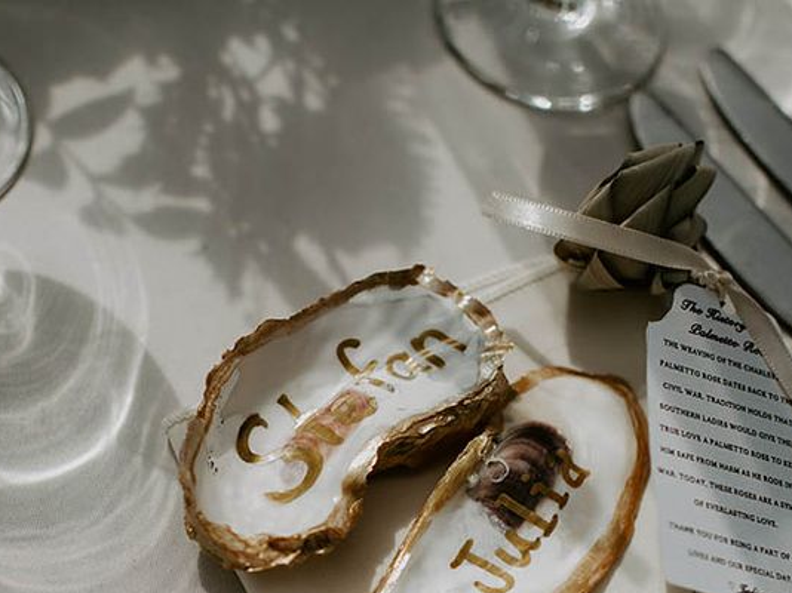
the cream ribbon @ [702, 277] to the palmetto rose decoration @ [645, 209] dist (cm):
2.5
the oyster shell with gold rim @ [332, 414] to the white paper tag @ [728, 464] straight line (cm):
8.9
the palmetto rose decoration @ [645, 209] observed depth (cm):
46.2
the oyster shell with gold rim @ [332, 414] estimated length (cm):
8.1
